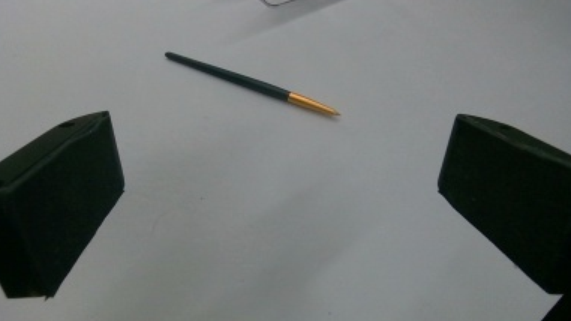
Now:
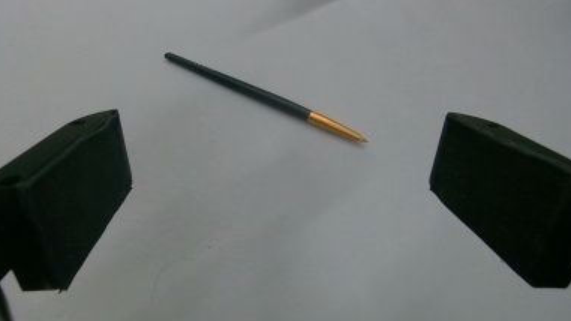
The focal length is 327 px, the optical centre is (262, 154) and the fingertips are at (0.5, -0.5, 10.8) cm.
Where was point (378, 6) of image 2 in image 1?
[349, 16]
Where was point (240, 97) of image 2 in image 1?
[231, 86]
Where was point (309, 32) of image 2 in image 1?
[289, 36]
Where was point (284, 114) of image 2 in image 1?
[268, 97]
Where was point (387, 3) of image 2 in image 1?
[357, 14]
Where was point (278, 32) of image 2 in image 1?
[262, 36]
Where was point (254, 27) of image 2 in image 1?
[241, 33]
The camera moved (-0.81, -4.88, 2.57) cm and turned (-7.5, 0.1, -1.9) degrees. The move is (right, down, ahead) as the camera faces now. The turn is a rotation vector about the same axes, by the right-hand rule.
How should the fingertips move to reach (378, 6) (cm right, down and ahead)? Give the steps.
Same point in image 1: (349, 16)
Lens distortion: small
Without the rotation = (349, 16) rotated by (7.5, -0.1, 1.9) degrees = (360, -34)
Disparity in y = -34 - 6 = -40 px
Pixels from centre = -34 - 154 = -188 px
Depth = (focal length * move down - pixels from centre * move ahead) / disparity = (327 * (-4.88) - (-188) * 2.57) / (-40) = (-1595.76 - (-483.16)) / (-40) = -1112.6 / (-40) = 27.8 cm
Right of the camera = (x - centre x) * depth / focal length = (378 - 262) * 27.8 / 327 = 9.9 cm
Down from the camera = (y - centre y) * depth / focal length = (6 - 154) * 27.8 / 327 = -12.6 cm
From the fingertips = (right, down, depth) - fingertips = (9.9, -12.6, 27.8) - (0.5, -0.5, 10.8) = (9.4, -12.1, 17.0) cm
Would the fingertips close on that exact spot? no
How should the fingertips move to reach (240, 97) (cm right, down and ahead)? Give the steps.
Same point in image 1: (231, 86)
Lens distortion: small
Without the rotation = (231, 86) rotated by (7.5, -0.1, 1.9) degrees = (232, 39)
Disparity in y = 39 - 97 = -58 px
Pixels from centre = 39 - 154 = -115 px
Depth = (focal length * move down - pixels from centre * move ahead) / disparity = (327 * (-4.88) - (-115) * 2.57) / (-58) = (-1595.76 - (-295.55)) / (-58) = -1300.21 / (-58) = 22.4 cm
Right of the camera = (x - centre x) * depth / focal length = (240 - 262) * 22.4 / 327 = -1.5 cm
Down from the camera = (y - centre y) * depth / focal length = (97 - 154) * 22.4 / 327 = -3.9 cm
From the fingertips = (right, down, depth) - fingertips = (-1.5, -3.9, 22.4) - (0.5, -0.5, 10.8) = (-2.0, -3.4, 11.6) cm
Would the fingertips close on that exact spot? no
